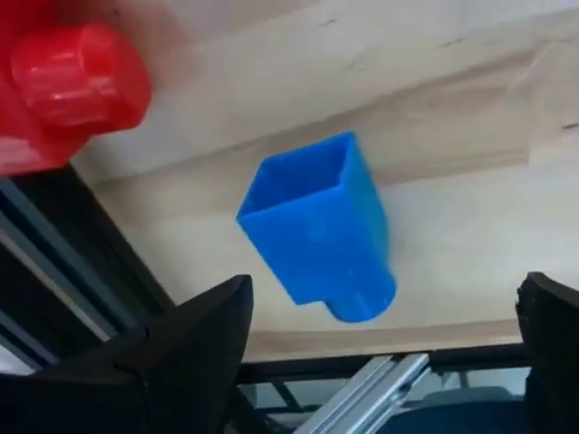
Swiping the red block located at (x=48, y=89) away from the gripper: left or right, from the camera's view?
left
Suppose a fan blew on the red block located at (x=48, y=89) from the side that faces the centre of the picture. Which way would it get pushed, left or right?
left
